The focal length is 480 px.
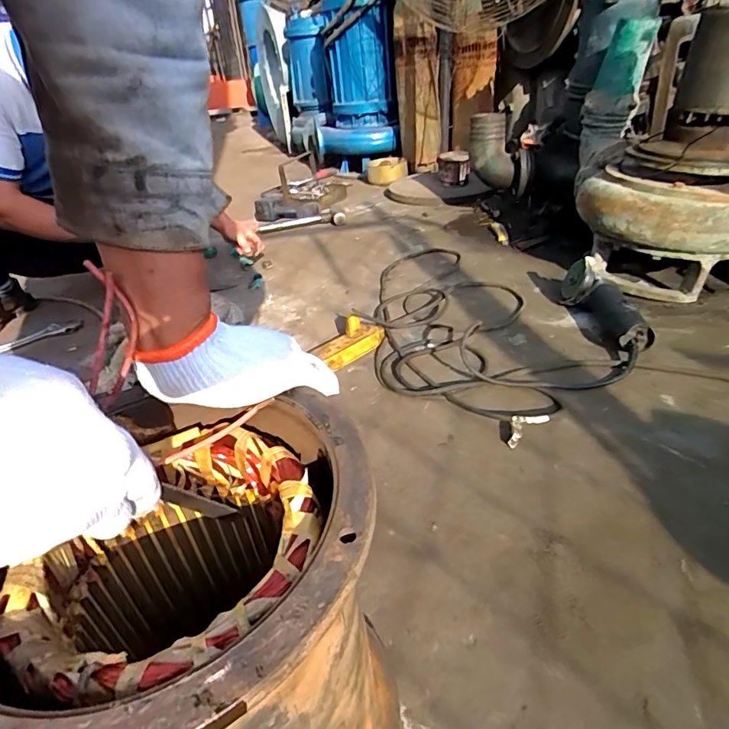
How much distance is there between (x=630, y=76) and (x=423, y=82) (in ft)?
3.693

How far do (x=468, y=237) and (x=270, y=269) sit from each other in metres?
0.637

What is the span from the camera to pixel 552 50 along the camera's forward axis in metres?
1.798

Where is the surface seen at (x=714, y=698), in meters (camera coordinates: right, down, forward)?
(0.324, 0.309, 0.445)

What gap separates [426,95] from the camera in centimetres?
212.4

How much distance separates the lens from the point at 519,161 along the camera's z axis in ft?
4.933

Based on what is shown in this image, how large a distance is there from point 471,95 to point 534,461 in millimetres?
1828

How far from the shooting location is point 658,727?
429mm

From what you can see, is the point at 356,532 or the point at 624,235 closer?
the point at 356,532

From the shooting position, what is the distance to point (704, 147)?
3.228 ft

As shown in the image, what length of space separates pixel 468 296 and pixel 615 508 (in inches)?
27.22

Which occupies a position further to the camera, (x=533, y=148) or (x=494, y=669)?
(x=533, y=148)

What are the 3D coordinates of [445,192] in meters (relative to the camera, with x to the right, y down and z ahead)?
(0.341, -0.729, 2.031)

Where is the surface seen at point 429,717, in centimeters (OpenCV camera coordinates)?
(6.2, 33.7, 45.8)

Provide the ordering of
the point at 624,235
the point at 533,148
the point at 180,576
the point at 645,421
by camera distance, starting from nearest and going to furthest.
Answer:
1. the point at 180,576
2. the point at 645,421
3. the point at 624,235
4. the point at 533,148

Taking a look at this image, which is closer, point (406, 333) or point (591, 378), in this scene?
point (591, 378)

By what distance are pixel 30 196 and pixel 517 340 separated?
3.888ft

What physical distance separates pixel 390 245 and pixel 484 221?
0.359 m

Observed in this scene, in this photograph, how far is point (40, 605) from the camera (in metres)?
0.271

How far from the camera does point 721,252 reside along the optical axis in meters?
0.976

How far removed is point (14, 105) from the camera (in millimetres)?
1043

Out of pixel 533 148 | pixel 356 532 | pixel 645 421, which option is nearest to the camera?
pixel 356 532

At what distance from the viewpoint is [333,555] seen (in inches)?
9.59
